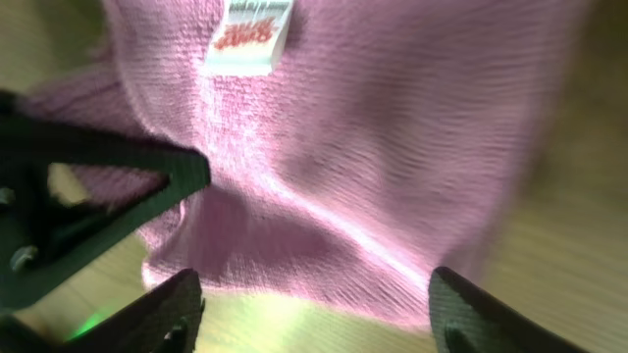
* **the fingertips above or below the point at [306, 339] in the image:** above
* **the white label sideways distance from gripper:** 2.0 cm to the left
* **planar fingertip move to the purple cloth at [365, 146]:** 2.0 cm to the right, then 3.2 cm up
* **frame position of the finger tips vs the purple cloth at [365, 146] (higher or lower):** lower
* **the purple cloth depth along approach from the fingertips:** 4.0 cm
